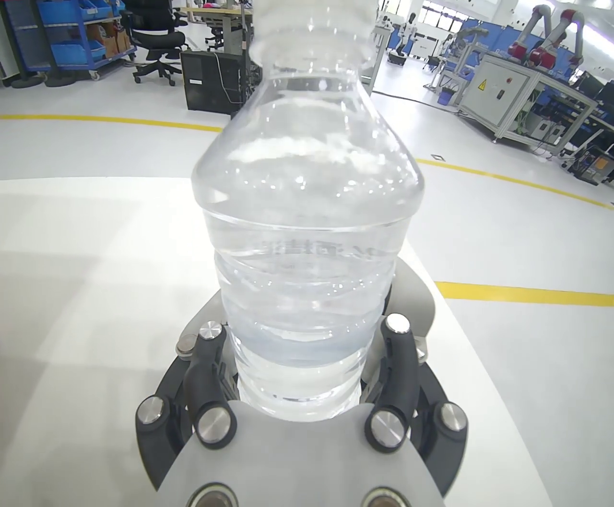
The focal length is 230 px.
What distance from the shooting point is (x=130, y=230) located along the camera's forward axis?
0.25 metres

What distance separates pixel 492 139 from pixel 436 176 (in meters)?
1.86

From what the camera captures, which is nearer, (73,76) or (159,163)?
(159,163)

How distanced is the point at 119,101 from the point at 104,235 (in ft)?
8.95

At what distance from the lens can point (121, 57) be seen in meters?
2.64

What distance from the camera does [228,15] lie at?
178.8cm

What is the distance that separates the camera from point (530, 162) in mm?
2542

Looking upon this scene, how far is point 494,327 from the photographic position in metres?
1.01

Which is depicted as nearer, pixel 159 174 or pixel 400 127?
pixel 159 174

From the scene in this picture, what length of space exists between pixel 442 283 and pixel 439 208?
0.69 m

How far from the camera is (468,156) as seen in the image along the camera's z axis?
229.0 cm

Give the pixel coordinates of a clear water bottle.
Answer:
(308,240)

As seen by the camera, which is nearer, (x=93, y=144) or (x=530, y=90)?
(x=93, y=144)

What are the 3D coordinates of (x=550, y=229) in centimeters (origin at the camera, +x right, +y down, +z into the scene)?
(188.2, -21.9, 164.8)

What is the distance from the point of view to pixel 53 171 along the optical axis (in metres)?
1.26

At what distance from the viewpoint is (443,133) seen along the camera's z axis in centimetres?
263.4

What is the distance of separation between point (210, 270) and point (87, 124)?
2.37 m

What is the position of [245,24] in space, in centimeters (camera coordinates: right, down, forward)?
(-48.9, -204.7, 188.6)
